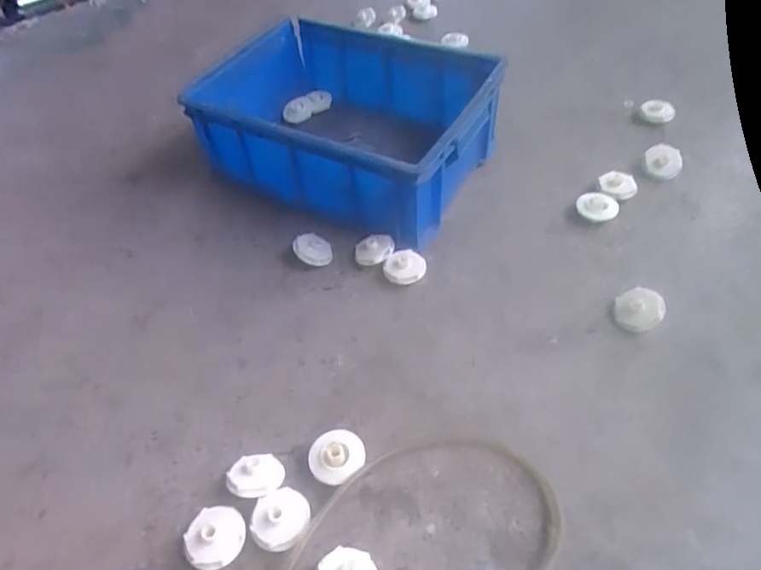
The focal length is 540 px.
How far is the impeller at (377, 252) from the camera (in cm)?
72.2
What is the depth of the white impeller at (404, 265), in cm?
70.1
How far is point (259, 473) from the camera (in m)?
0.522
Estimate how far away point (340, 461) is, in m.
0.525
